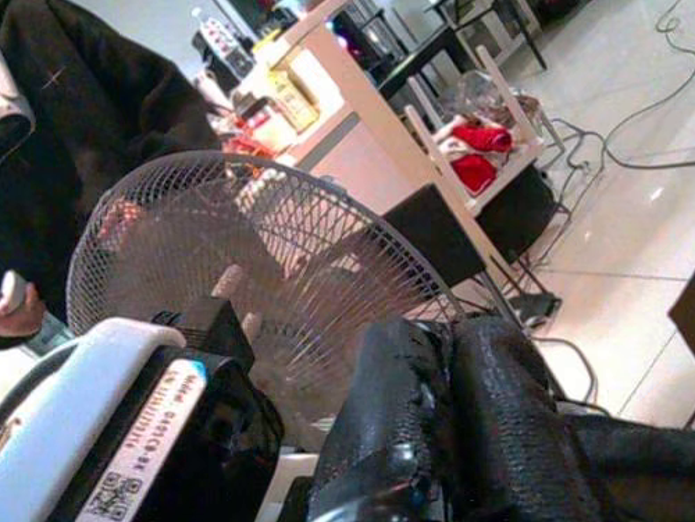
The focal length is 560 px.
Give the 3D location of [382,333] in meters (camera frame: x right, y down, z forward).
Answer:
(0.005, 0.011, 0.088)

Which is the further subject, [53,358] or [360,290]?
[360,290]

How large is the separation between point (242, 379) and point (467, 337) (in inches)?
1.77

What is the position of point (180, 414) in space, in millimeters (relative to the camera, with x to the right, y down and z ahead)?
(-26, 24, 90)

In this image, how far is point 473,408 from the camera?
7.0 cm

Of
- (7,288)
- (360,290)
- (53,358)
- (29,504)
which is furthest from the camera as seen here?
(7,288)

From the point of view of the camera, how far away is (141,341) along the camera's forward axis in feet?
0.32

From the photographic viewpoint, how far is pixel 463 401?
72mm

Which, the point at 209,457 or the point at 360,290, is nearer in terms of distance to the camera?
the point at 209,457

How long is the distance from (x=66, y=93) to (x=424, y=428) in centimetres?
93.1

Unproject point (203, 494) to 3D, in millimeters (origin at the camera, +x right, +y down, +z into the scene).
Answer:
(-25, 40, 97)

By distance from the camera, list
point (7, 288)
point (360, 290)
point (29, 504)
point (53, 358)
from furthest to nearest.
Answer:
point (7, 288) > point (360, 290) > point (53, 358) > point (29, 504)

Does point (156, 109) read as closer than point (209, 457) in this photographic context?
No

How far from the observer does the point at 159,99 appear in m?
0.89

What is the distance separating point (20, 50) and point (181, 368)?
36.48 inches

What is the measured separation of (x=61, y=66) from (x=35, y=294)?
13.61 inches

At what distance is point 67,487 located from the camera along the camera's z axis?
0.08 metres

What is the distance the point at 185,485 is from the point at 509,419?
0.05 m

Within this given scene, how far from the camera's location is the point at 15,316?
0.89 meters

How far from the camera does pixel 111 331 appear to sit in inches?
3.92

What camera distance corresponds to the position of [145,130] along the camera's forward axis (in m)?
0.89

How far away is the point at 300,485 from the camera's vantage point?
0.400ft
